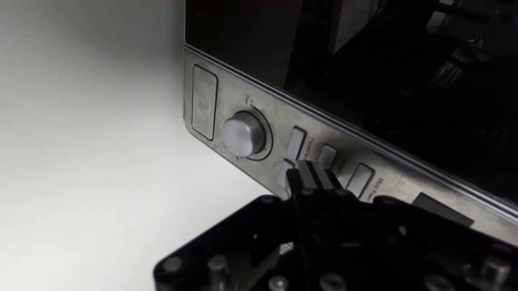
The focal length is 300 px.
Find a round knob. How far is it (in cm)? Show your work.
Position in the image: (241, 130)
Edges: (234, 115), (253, 153)
Size in the image = √((253 − 234)² + (153 − 115)²) = 42 px
True size ≈ 2.9 cm
Depth = focal length × true size ÷ size in the image = 300 × 2.9 ÷ 42 = 20.7 cm
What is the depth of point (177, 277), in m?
0.081
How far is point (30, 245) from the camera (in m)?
0.223
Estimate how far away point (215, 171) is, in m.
0.384
